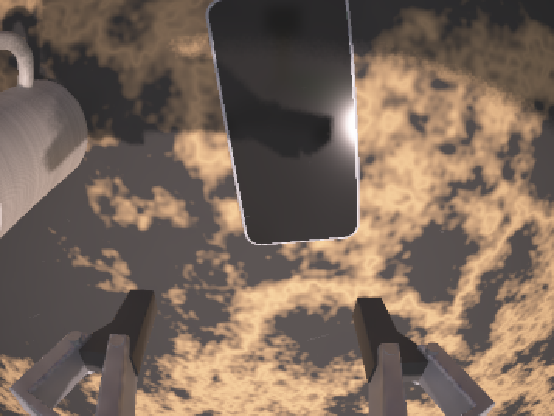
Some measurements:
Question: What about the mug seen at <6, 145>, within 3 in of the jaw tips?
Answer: no

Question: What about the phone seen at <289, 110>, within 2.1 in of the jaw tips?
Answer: no

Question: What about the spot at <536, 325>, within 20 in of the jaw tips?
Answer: yes

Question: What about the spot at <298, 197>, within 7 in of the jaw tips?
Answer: yes

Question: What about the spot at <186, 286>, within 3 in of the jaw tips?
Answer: no

